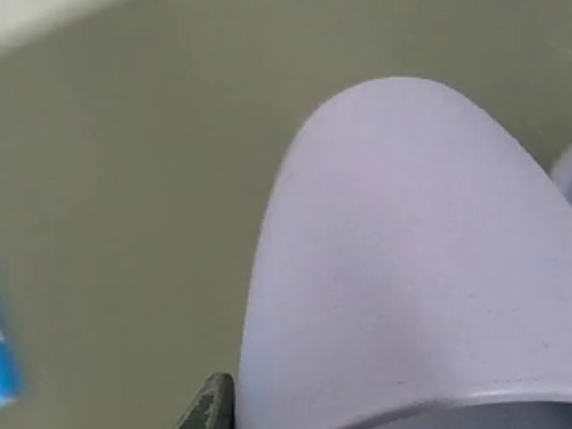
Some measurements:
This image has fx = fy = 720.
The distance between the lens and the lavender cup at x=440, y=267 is 0.112 metres.
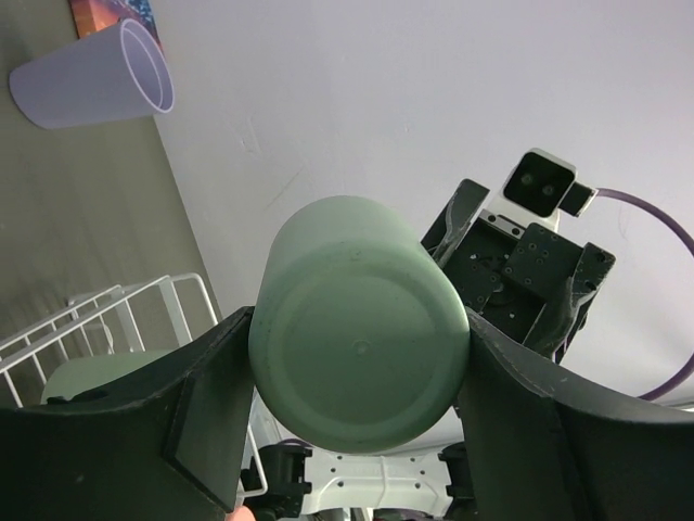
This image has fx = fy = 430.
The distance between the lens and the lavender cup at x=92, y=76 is 0.387 metres.
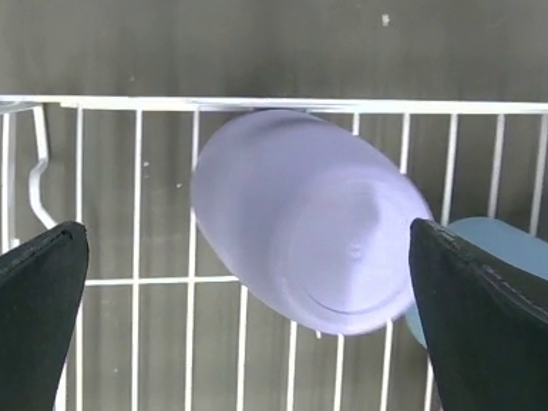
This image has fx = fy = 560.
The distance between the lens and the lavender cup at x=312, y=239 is 0.157 metres.
